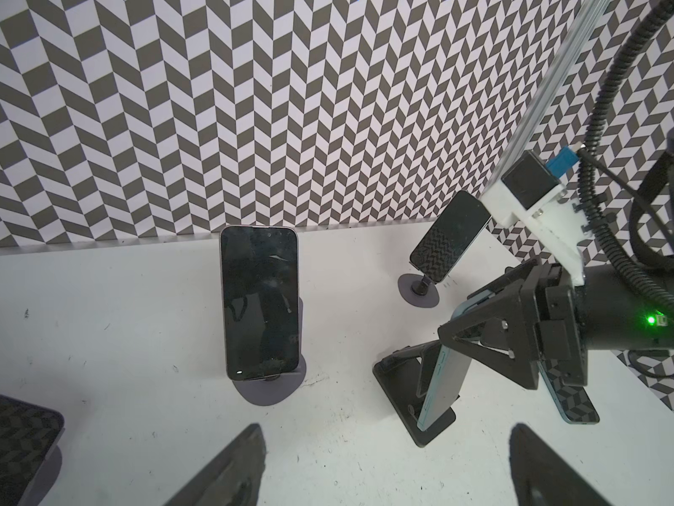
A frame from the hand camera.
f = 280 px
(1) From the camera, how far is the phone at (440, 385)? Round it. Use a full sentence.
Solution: In camera coordinates, the phone at (440, 385) has a depth of 25 centimeters.
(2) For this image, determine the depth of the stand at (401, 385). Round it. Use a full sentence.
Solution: Measured from the camera, the stand at (401, 385) is 37 centimeters away.
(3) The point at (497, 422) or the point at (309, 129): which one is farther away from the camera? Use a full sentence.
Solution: Of the two, the point at (497, 422) and the point at (309, 129), the farther is the point at (309, 129).
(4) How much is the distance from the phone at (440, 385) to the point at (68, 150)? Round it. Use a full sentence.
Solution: The actual distance between the phone at (440, 385) and the point at (68, 150) is close to 51 centimeters.
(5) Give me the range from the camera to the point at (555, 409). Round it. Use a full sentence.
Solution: The point at (555, 409) is at a depth of 39 centimeters.
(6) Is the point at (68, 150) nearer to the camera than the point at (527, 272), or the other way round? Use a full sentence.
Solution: From the camera's viewpoint, the closer of the point at (527, 272) and the point at (68, 150) is the point at (527, 272).
